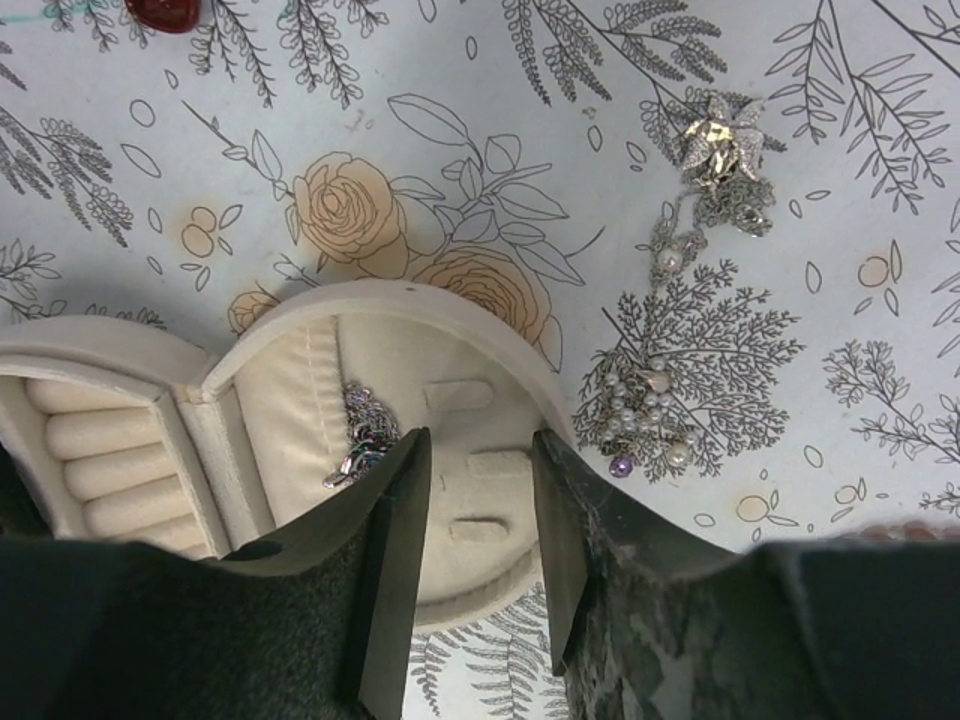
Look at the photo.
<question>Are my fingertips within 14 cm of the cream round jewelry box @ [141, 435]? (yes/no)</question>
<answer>Yes.</answer>
